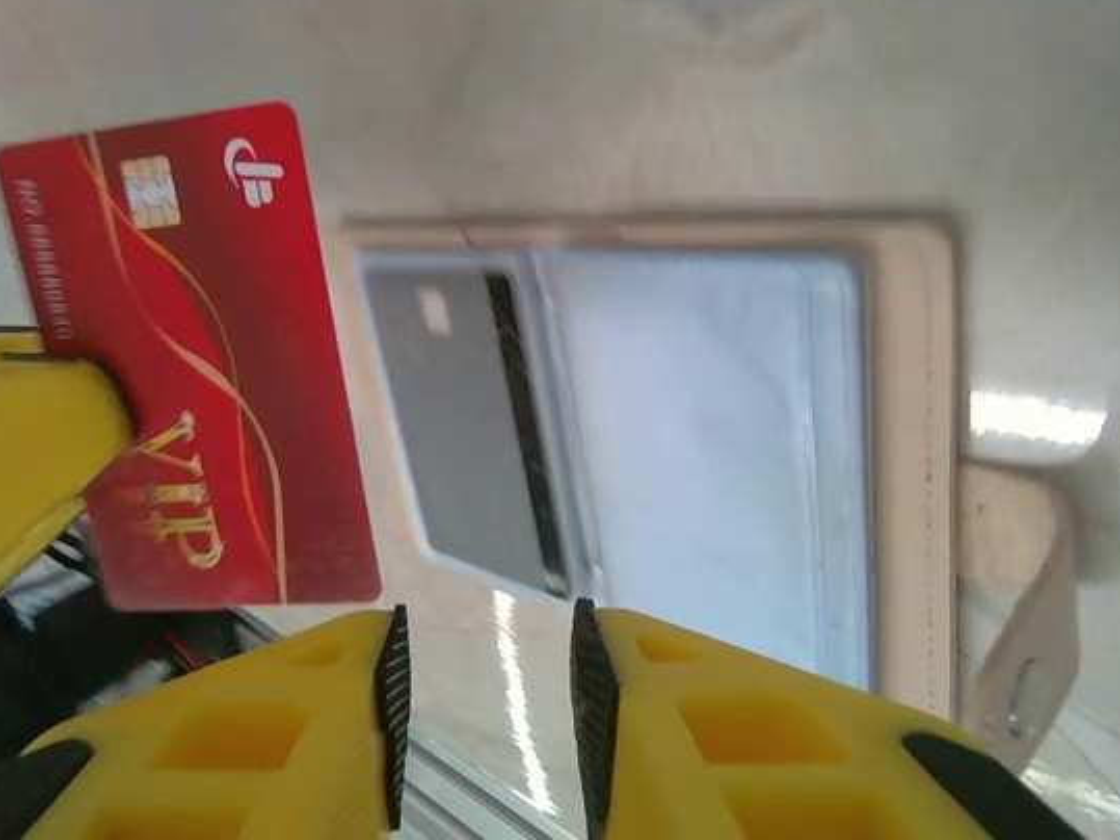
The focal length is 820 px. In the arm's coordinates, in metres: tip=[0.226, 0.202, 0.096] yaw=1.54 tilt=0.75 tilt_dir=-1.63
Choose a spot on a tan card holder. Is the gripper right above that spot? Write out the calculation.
Tan card holder: pixel (913, 445)
Going straight down, the gripper lands at: (804, 387)
Error right in the image ≈ 0.020 m
Error up in the image ≈ -0.004 m
Image right, in the arm's axes = (cos(yaw), sin(yaw)) = (cos(1.54), sin(1.54)) = (0.031, 1.000)
Image up, in the arm's axes = (-sin(yaw), cos(yaw)) = (-1.000, 0.031)
Move = error right · image right + error up · image up = 0.020 · (0.031, 1.000) + (-0.004) · (-1.000, 0.031) = (0.005, 0.020) m
New position = tip + move = (0.226, 0.202) + (0.005, 0.020) = (0.231, 0.222) m
Distance to move = √(0.005² + 0.020²) = 0.021 m
Lined up (within 0.02 m)? 0.021 ≥ 0.02, so no
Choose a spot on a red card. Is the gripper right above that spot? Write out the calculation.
Red card: pixel (196, 362)
Going straight down, the gripper lands at: (804, 387)
Error right in the image ≈ -0.071 m
Error up in the image ≈ 0.012 m
Image right, in the arm's axes = (cos(yaw), sin(yaw)) = (cos(1.54), sin(1.54)) = (0.031, 1.000)
Image up, in the arm's axes = (-sin(yaw), cos(yaw)) = (-1.000, 0.031)
Move = error right · image right + error up · image up = -0.071 · (0.031, 1.000) + 0.012 · (-1.000, 0.031) = (-0.014, -0.071) m
New position = tip + move = (0.226, 0.202) + (-0.014, -0.071) = (0.212, 0.131) m
Distance to move = √((-0.014)² + (-0.071)²) = 0.072 m
Lined up (within 0.02 m)? 0.072 ≥ 0.02, so no
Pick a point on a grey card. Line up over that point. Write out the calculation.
Grey card: pixel (445, 423)
Going straight down, the gripper lands at: (804, 387)
Error right in the image ≈ -0.093 m
Error up in the image ≈ -0.043 m
Image right, in the arm's axes = (cos(yaw), sin(yaw)) = (cos(1.54), sin(1.54)) = (0.031, 1.000)
Image up, in the arm's axes = (-sin(yaw), cos(yaw)) = (-1.000, 0.031)
Move = error right · image right + error up · image up = -0.093 · (0.031, 1.000) + (-0.043) · (-1.000, 0.031) = (0.040, -0.094) m
New position = tip + move = (0.226, 0.202) + (0.040, -0.094) = (0.266, 0.108) m
Distance to move = √(0.040² + (-0.094)²) = 0.102 m
Already lined up (within 0.02 m)? 0.102 ≥ 0.02, so no
